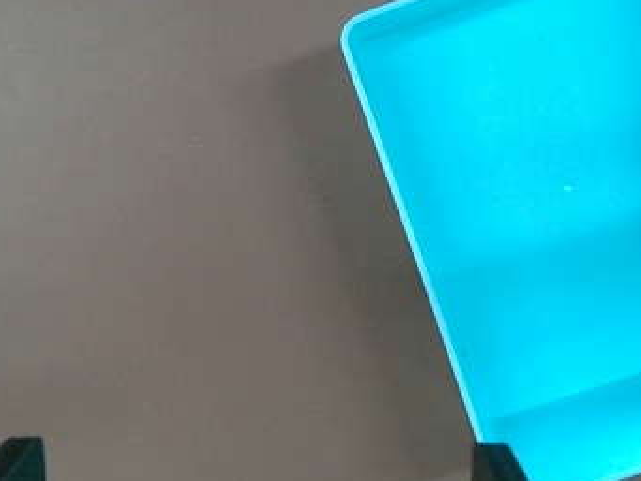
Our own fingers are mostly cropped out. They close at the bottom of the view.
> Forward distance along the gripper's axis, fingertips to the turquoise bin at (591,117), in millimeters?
357 millimeters
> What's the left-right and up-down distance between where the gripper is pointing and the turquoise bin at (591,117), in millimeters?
right 210 millimeters; up 73 millimeters
